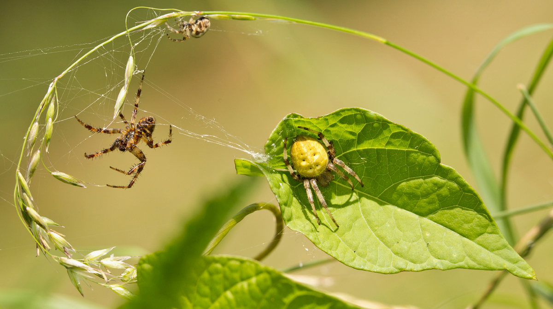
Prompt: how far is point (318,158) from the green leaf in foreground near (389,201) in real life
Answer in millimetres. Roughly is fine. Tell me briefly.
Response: About 18 mm, straight-line.

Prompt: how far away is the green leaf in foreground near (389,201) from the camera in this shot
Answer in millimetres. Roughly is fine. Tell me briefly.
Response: It's 64 mm away.

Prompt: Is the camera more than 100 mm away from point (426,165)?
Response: No

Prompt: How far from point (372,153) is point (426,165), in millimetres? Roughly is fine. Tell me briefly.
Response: I'd say 10 mm.

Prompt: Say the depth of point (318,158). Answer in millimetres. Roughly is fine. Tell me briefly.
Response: That's 75 mm.

